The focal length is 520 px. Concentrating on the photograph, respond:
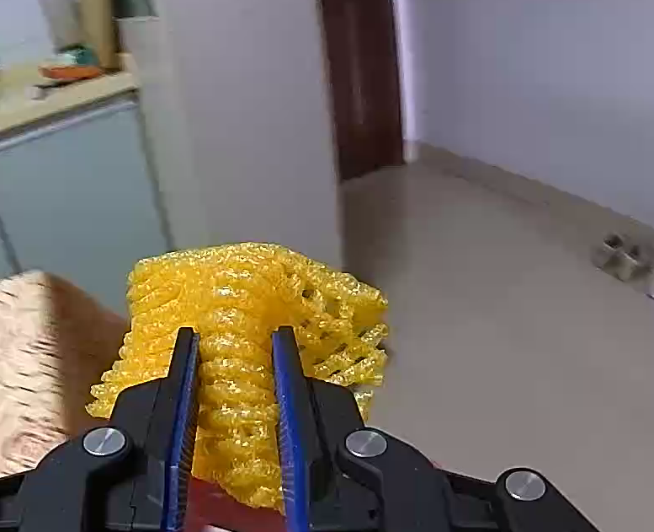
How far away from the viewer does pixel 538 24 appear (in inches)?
65.05

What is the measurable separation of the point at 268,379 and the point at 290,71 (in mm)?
930

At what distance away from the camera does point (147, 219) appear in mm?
1192

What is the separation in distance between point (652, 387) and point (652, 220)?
0.721 meters

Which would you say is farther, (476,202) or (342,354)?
(476,202)

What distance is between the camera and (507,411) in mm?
1163

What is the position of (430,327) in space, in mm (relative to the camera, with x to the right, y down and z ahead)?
(297, 175, 1451)

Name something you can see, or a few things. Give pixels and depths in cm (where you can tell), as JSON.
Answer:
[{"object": "tiled floor", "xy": [534, 383], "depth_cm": 123.0}, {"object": "yellow foam net sleeve", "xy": [253, 314]}]

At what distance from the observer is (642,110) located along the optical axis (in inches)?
57.57

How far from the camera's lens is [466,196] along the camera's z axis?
2102 mm

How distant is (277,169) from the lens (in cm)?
103.6

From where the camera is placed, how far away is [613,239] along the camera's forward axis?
158.7 centimetres

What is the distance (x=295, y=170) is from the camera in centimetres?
106.7

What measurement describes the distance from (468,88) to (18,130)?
1761 mm

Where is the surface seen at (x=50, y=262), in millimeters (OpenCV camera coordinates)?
(-634, 1, 1079)

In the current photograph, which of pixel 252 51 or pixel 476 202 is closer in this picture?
pixel 252 51

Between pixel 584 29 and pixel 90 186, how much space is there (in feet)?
5.378

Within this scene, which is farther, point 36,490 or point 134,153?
point 134,153
